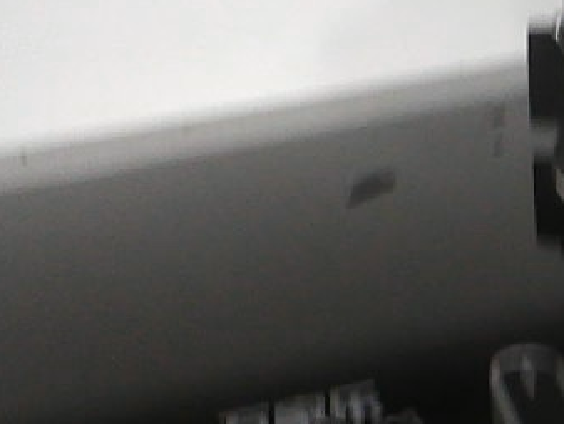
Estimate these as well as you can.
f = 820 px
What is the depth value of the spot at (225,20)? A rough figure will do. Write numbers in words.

fifty-five centimetres

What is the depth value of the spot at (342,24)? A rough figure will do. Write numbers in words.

fifty-five centimetres

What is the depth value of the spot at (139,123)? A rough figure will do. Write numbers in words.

fifty-six centimetres

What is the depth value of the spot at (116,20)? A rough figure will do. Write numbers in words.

fifty-four centimetres

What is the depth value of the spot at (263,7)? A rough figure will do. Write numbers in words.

fifty-four centimetres

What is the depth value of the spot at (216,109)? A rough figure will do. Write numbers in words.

fifty-six centimetres

